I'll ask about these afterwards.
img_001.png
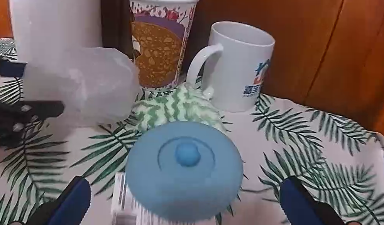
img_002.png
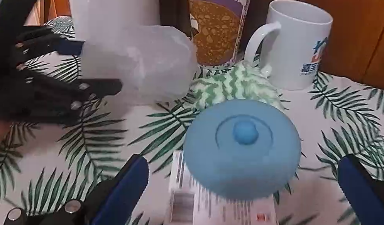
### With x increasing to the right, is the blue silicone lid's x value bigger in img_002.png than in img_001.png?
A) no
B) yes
B)

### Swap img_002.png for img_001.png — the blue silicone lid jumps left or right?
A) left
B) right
A)

